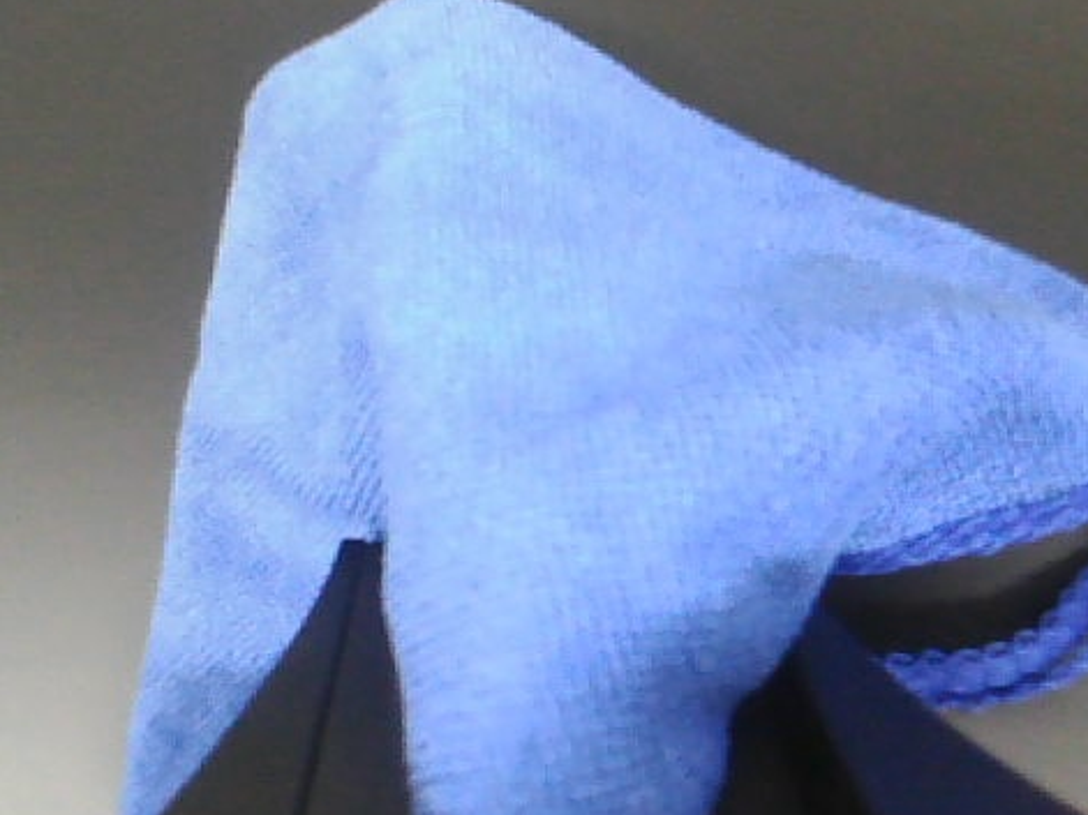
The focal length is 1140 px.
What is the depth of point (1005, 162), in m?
0.139
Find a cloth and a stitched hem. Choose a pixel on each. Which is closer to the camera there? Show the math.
Cloth: pixel (599, 499), depth: about 10.4 cm
Stitched hem: pixel (1061, 612), depth: about 12.6 cm
Compare the depths: 10.4 < 12.6
Closer: cloth
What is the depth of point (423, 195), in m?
0.131
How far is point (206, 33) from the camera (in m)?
0.144
